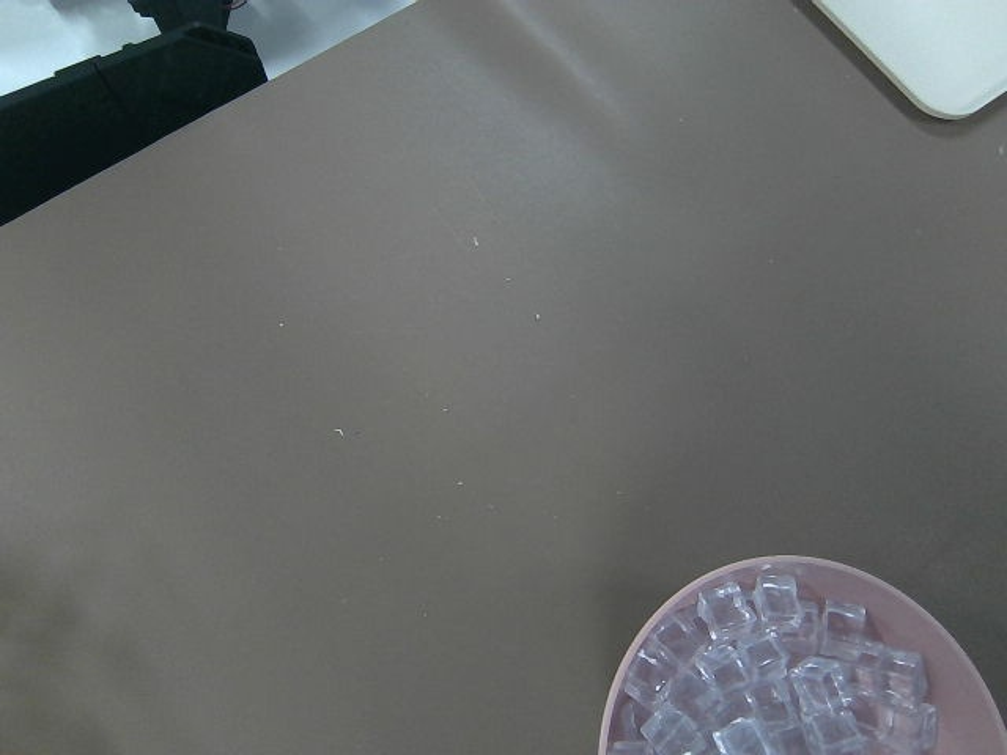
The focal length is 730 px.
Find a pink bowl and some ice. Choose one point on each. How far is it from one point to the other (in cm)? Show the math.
Pink bowl: at (970, 730), depth ~ 36.1 cm
Ice: at (721, 606), depth ~ 38.8 cm
Difference in the image plane ~ 12.8 cm
Depth difference = 38.8 - 36.1 = 2.7 cm
Distance = sqrt(difference in the image plane**2 + depth difference**2) = sqrt(12.8**2 + 2.7**2) = 13.1 cm
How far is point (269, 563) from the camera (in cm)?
44.5
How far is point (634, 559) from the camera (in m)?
0.458
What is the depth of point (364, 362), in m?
0.490
